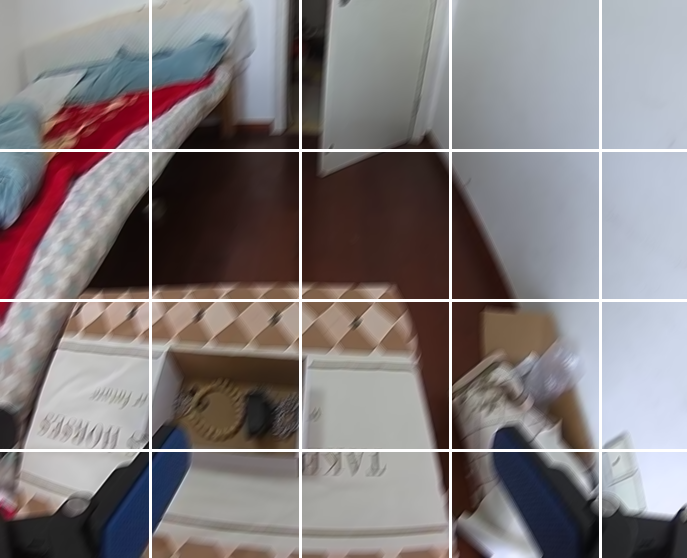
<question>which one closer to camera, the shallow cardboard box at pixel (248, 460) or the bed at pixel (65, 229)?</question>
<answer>shallow cardboard box</answer>
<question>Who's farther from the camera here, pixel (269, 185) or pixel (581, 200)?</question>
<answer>pixel (269, 185)</answer>
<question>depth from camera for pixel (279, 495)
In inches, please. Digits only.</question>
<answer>13.9</answer>
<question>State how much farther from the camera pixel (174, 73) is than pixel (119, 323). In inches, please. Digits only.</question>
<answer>35.5</answer>
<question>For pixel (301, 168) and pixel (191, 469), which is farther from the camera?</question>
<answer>pixel (301, 168)</answer>
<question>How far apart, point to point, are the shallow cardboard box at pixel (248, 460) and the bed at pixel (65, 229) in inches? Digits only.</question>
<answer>26.5</answer>
